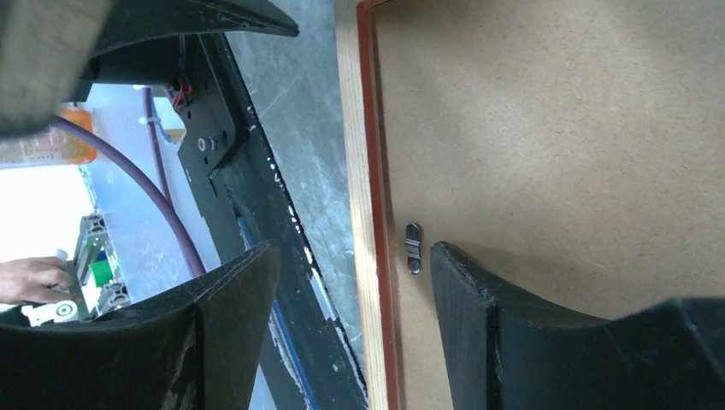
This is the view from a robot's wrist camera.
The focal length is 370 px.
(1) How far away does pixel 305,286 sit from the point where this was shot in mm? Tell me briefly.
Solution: Close to 242 mm.
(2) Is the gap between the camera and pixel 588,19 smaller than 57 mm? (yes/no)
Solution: No
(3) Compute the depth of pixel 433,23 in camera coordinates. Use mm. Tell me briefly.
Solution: I'd estimate 137 mm.
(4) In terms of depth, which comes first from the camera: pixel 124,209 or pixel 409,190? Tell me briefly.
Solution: Pixel 409,190.
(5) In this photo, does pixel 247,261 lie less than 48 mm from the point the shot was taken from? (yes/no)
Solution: No
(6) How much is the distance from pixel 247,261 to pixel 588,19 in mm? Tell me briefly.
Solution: roughly 123 mm
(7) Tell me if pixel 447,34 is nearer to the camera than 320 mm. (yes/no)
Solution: Yes
